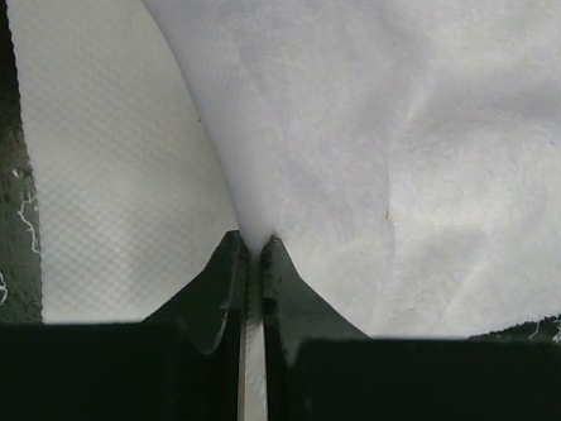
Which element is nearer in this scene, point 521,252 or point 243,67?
point 243,67

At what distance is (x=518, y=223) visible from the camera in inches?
10.02

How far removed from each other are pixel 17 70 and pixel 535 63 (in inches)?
10.27

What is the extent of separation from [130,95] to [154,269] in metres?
0.082

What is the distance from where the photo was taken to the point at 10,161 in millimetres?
232

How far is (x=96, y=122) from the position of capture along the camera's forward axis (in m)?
0.227

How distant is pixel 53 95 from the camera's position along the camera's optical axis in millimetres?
223

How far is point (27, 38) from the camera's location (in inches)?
8.54

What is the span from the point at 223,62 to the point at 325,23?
51 millimetres

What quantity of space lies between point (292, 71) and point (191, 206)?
3.15 inches

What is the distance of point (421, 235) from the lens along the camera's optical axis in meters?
0.236

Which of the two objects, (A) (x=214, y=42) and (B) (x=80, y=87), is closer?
(A) (x=214, y=42)

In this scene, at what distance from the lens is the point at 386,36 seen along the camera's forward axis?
0.747 feet

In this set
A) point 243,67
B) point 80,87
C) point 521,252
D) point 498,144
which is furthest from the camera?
point 521,252

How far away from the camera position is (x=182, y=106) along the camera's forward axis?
8.97 inches

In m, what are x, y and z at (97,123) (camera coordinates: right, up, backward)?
(-0.086, 0.041, -0.227)

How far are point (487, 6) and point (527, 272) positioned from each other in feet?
0.465

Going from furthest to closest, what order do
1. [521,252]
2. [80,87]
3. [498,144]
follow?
[521,252]
[498,144]
[80,87]

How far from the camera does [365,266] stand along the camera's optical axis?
218 mm

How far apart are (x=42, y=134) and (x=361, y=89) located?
0.150m

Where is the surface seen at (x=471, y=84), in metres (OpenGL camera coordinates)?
(0.097, 0.064, -0.249)

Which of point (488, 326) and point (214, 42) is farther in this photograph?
point (488, 326)

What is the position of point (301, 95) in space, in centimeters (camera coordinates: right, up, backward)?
(0.9, 4.8, -20.2)
